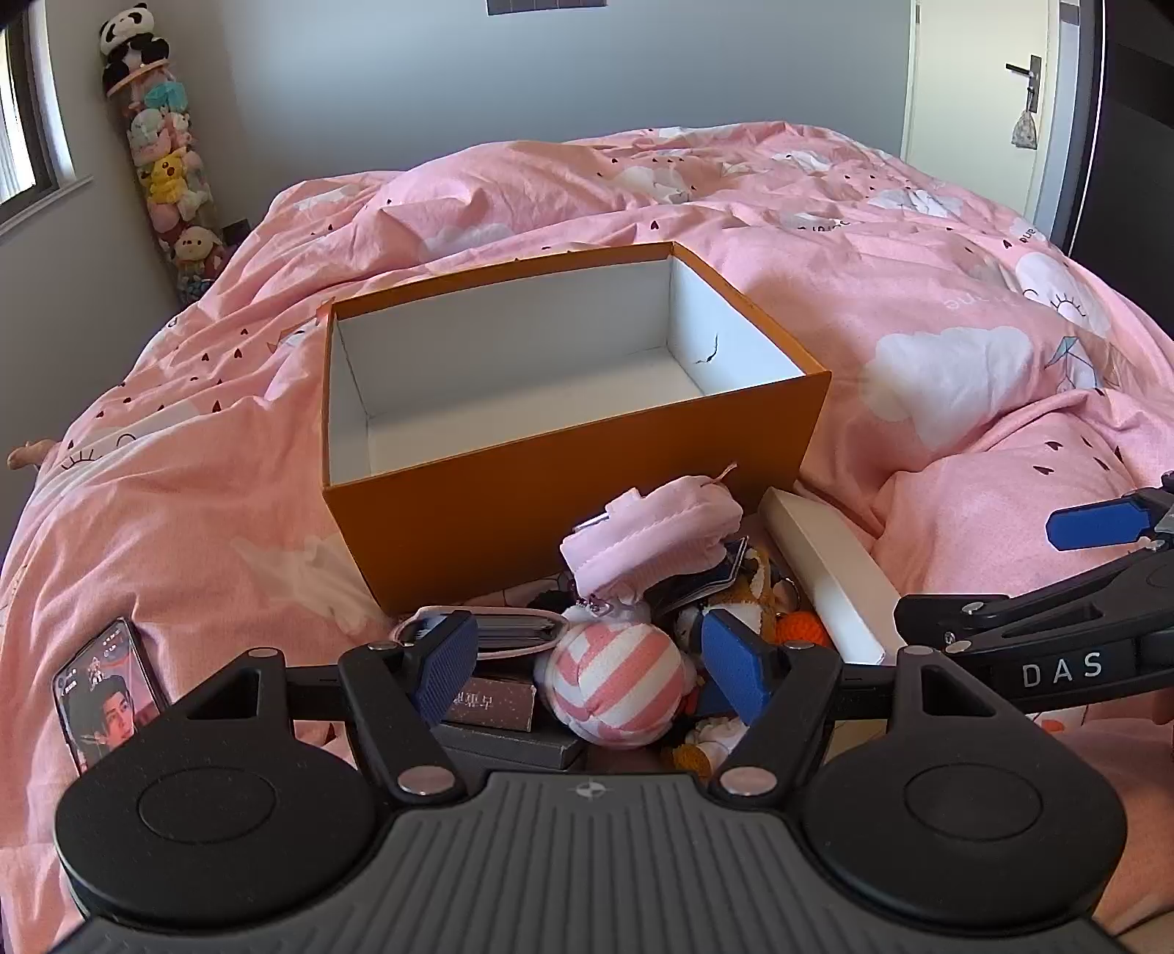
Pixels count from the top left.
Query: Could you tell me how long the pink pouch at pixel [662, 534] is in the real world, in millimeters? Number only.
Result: 79
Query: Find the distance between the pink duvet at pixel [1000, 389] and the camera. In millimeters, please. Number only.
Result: 328
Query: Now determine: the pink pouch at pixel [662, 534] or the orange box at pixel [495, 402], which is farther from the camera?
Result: orange box
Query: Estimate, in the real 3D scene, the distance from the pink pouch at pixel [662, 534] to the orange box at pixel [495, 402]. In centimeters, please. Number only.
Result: 28.4
